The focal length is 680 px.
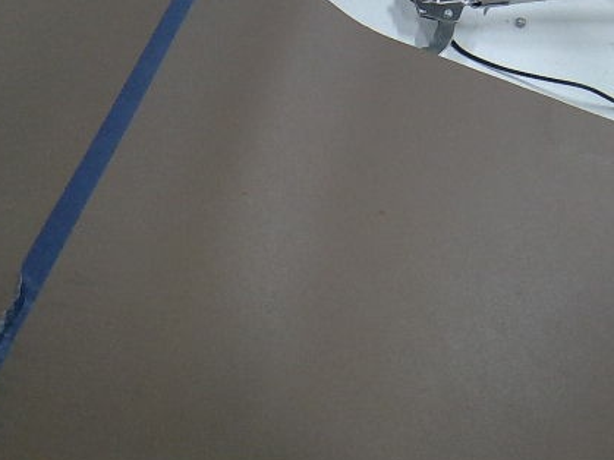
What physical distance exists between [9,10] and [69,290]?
0.145 metres

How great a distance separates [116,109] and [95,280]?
8.4cm

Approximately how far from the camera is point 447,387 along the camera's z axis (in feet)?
0.855

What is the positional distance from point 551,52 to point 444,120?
29.2 cm

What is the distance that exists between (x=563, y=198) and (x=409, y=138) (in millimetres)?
82

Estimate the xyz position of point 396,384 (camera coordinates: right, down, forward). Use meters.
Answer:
(0.034, 0.059, 0.256)

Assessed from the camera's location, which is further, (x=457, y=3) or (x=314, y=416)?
(x=457, y=3)

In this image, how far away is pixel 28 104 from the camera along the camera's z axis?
0.289 m

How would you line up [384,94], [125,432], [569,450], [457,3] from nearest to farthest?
[125,432], [569,450], [384,94], [457,3]

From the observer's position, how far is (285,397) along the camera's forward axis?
24.4 centimetres

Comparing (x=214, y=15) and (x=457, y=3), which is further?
(x=457, y=3)

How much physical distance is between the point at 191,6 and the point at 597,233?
22.8 centimetres

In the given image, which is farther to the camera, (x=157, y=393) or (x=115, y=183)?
(x=115, y=183)

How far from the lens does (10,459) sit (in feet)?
0.694

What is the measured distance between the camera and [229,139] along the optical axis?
0.999ft

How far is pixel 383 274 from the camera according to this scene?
28.4 cm

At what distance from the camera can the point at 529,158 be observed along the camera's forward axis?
1.131ft

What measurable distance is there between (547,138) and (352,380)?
0.600 ft

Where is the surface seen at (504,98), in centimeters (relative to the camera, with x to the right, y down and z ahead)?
(10.6, -7.0, 36.5)

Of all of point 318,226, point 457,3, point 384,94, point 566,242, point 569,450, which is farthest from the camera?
point 457,3

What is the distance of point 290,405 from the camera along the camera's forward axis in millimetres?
242

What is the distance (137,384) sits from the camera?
234 mm

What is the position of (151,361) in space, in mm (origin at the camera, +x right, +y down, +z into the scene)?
(-55, 46, 240)
